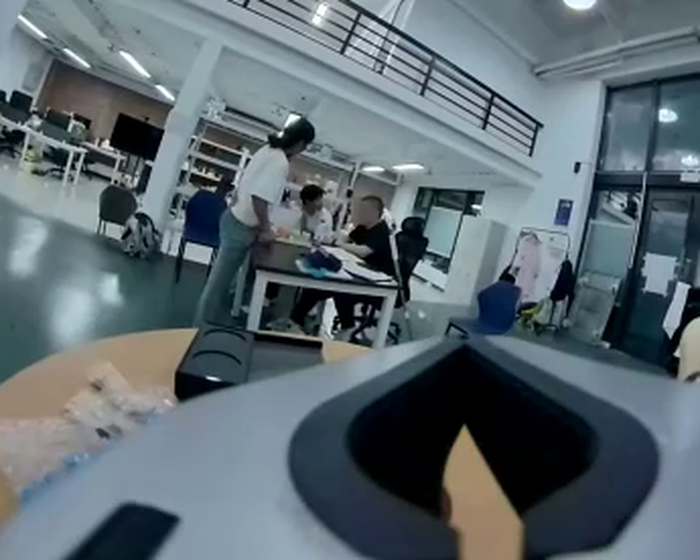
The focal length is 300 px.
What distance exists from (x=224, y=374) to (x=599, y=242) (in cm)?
473.4

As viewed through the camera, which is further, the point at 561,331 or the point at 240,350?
the point at 561,331

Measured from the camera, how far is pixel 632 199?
2928 millimetres

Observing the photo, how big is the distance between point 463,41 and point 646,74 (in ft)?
9.782

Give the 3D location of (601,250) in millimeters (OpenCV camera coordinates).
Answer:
(3491, -214, 3394)

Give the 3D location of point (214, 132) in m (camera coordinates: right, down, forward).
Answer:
(-2.184, -2.045, 4.450)

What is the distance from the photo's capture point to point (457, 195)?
246.48 inches

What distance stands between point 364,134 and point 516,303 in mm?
3624

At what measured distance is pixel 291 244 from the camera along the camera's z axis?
2080 mm

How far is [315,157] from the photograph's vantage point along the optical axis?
3.506m

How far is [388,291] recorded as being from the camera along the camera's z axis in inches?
66.39

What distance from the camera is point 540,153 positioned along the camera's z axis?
4.180 meters

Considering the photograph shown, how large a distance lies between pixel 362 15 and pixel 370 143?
2.137 metres

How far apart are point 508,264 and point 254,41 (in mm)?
4867

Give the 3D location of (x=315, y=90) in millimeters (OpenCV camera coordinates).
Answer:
(-532, -2119, 3227)

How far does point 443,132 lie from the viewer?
3.656 metres

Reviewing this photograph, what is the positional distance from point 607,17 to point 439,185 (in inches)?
191.91

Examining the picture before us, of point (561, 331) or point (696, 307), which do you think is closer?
point (696, 307)

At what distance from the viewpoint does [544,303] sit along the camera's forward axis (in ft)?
12.021

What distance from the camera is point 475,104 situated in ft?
12.476

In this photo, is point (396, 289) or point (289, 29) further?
point (289, 29)
